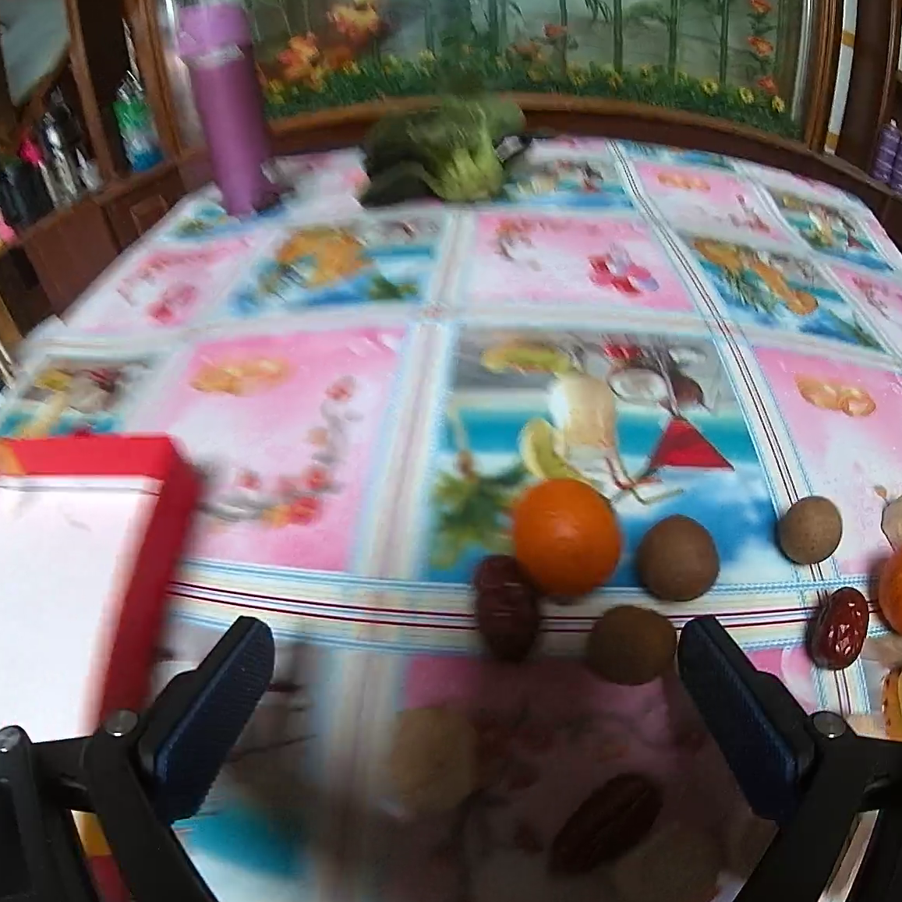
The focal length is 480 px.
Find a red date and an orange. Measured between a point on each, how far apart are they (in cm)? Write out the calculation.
Red date: pixel (507, 605), depth ≈ 11.9 cm
Orange: pixel (565, 535), depth ≈ 11.6 cm
Difference in the image plane ≈ 2.3 cm
Depth difference = 11.9 - 11.6 = 0.3 cm
Distance = √(difference in the image plane² + depth difference²) = √(2.3² + 0.3²) = 2.3 cm
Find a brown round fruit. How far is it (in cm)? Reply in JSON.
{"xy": [631, 644], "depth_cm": 11.1}
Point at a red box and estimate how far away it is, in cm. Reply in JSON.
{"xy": [168, 510], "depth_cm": 13.5}
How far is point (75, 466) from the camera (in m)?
0.15
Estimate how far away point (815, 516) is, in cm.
12.4
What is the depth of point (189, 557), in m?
0.14
